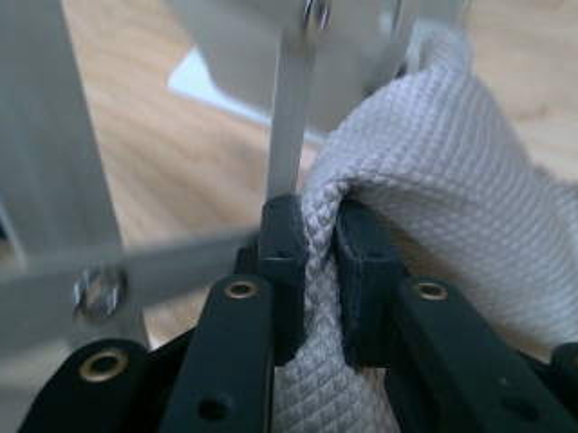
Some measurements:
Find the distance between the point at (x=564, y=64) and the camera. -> About 16.6 centimetres.
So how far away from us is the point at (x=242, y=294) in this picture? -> About 7.0 centimetres.
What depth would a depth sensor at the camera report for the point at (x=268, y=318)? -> About 6.4 centimetres.
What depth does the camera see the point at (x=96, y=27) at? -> About 26.6 centimetres.
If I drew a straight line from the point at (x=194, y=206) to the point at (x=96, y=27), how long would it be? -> About 17.5 centimetres.
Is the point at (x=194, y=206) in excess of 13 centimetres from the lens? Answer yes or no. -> Yes.
